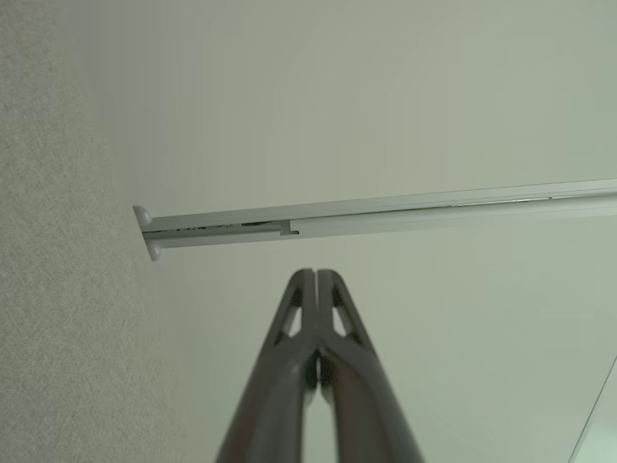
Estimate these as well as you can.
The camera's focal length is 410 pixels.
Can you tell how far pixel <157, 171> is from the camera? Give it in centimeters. About 71.9 cm.
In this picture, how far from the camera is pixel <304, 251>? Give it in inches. Depth: 31.7 in.
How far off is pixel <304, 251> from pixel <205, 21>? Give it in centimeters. Roughly 41.7 cm in a straight line.
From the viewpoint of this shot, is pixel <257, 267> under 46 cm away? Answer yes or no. no
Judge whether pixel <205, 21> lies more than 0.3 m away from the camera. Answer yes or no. yes
